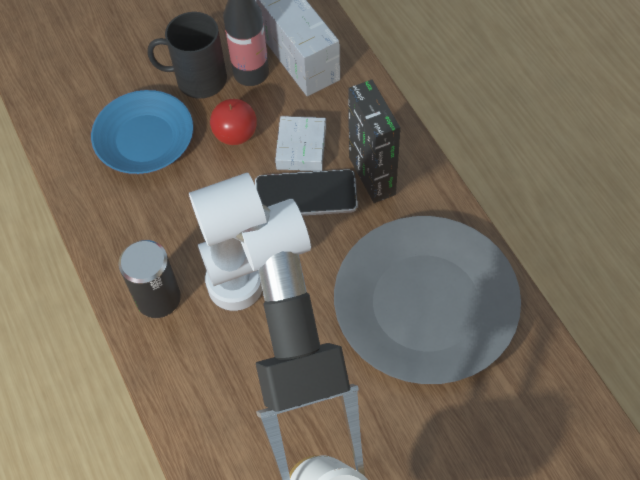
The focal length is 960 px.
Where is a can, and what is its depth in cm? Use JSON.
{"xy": [150, 278], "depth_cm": 127.7}
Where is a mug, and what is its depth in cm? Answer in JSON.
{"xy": [193, 66], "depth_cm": 150.0}
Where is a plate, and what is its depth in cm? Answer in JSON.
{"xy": [427, 300], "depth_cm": 137.6}
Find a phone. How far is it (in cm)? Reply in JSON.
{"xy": [311, 191], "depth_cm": 146.7}
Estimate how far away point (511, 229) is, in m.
2.243
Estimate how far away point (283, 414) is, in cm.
130.4
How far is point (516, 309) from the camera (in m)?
1.344
